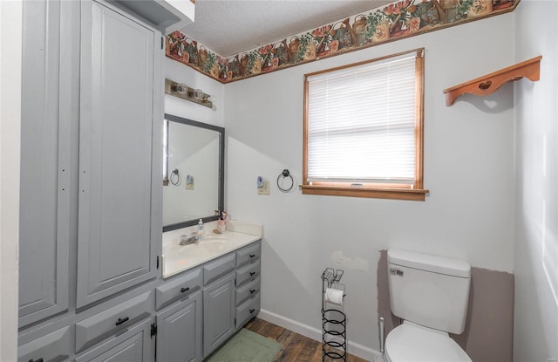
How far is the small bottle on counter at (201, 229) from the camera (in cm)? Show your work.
Opposite edges: (201, 218), (200, 237)
Actual span ≈ 18.0 cm
Apparent span = √((201 - 200)² + (237 - 218)²) = 19 px
Focal length ≈ 240 px
Distance = focal length × actual span / apparent span = 240 × 18.0 / 19 = 227.4 cm
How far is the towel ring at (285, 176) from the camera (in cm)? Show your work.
Opposite edges: (285, 168), (285, 192)
Actual span ≈ 22.2 cm
Apparent span = 192 - 168 = 24 px
Distance = focal length × actual span / apparent span = 240 × 22.2 / 24 = 222.0 cm
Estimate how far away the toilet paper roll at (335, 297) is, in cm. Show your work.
Opposite edges: (324, 294), (343, 298)
Actual span ≈ 14.3 cm
Apparent span = √((343 - 324)² + (298 - 294)²) = 19 px
Distance = focal length × actual span / apparent span = 240 × 14.3 / 19 = 180.6 cm
